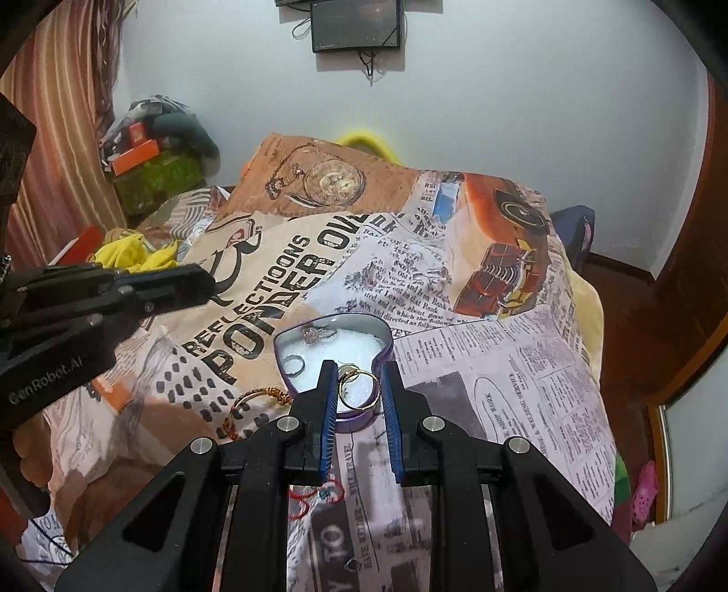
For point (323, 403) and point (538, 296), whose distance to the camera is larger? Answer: Point (538, 296).
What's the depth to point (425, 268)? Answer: Approximately 33.3 cm.
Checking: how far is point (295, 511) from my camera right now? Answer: Approximately 14.8 cm.
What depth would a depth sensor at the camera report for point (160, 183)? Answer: Approximately 117.6 cm.
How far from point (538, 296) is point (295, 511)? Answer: Approximately 35.4 cm.
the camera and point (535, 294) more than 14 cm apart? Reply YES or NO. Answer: YES.
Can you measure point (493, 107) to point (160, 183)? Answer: Approximately 172.4 cm.
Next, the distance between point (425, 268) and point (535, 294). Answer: Approximately 15.7 cm.
